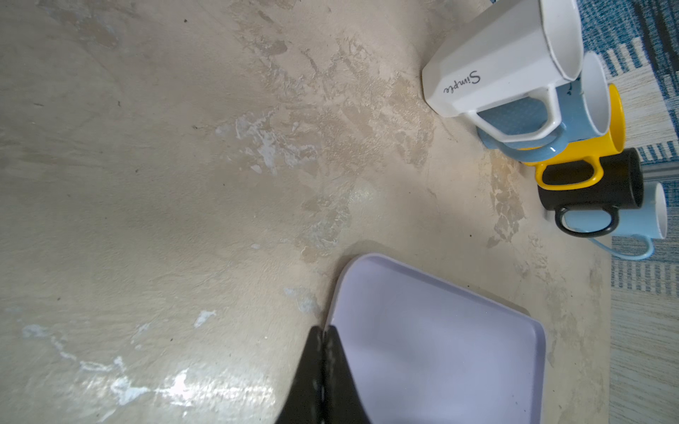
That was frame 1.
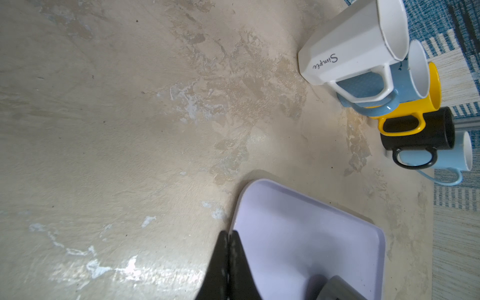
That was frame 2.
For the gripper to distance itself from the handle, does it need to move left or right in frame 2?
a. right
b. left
b.
